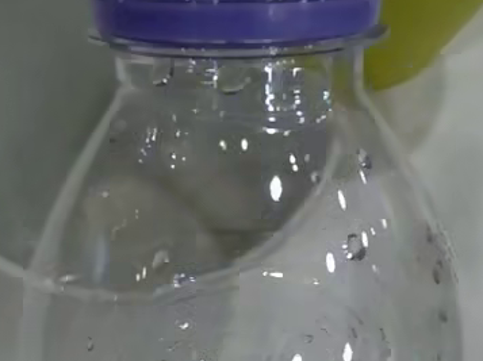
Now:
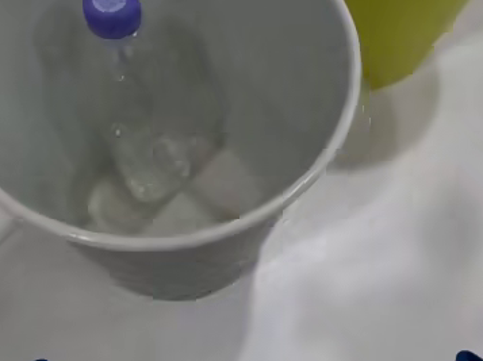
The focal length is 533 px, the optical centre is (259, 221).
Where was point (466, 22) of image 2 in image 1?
[477, 21]
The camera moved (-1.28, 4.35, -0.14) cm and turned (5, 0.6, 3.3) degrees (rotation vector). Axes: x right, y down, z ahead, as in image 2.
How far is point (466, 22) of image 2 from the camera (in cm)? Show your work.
Same point in image 1: (477, 21)
Lens distortion: small
Corrected for the turn = (477, 21) rotated by (-5, -0.6, -3.3) degrees = (454, 62)
Parallax in y = 62 - 22 = 40 px
Pixels from centre = 62 - 221 = -159 px
Depth = (focal length * move down - pixels from centre * move ahead) / parallax = (533 * 4.35 - (-159) * (-0.14)) / 40 = (2318.55 - 22.26) / 40 = 2296.29 / 40 = 57.4 cm
